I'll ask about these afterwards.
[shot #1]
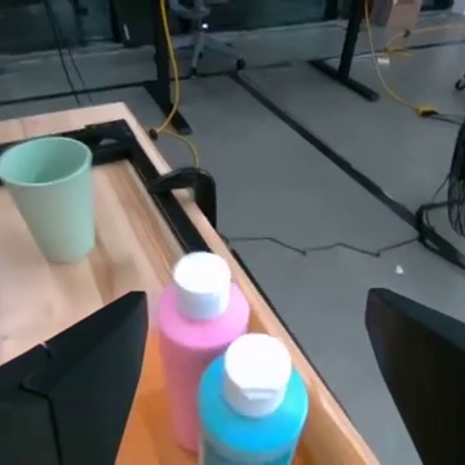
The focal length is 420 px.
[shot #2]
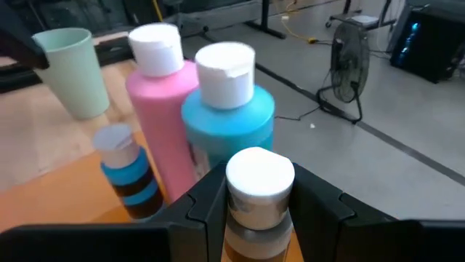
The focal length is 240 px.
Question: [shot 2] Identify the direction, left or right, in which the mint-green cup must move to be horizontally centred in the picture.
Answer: right

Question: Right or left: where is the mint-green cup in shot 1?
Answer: left

